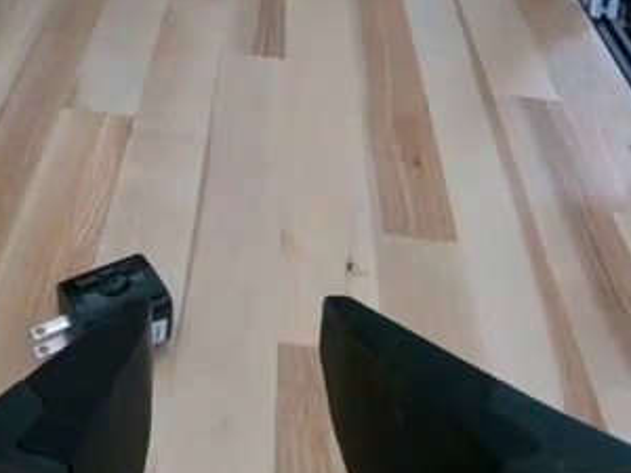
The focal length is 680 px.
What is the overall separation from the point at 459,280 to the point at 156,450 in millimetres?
170

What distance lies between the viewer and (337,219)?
1.190 ft

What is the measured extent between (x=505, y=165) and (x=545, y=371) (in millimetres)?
142

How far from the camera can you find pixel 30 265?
0.987 feet

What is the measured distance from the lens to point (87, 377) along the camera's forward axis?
0.07m

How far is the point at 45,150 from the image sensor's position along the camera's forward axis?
35.6 centimetres

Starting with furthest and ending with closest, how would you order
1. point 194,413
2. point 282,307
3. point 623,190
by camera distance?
point 623,190 > point 282,307 > point 194,413

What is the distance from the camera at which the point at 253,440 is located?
0.877 ft

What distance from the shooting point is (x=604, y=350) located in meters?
0.34

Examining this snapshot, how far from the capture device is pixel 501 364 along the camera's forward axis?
31.9cm

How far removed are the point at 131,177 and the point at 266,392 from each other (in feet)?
0.47

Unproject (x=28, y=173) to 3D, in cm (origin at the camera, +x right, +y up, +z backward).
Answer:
(-15.3, 3.3, -34.2)

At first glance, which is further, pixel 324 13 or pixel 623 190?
pixel 324 13

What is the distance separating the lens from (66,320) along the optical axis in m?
0.26

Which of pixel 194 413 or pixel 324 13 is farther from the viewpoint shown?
pixel 324 13

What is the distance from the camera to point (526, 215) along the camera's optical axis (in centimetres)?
39.4

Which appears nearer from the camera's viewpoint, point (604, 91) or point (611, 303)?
point (611, 303)

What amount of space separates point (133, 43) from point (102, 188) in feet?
0.48

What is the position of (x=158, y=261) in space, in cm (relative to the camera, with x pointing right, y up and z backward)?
(-7.5, -1.2, -31.9)

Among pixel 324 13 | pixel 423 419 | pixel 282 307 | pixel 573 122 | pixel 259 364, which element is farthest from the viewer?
pixel 324 13

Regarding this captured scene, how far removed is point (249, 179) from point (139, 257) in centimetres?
10.8

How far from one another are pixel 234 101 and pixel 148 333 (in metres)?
0.34

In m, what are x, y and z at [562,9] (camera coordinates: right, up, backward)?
(0.192, 0.182, -0.581)
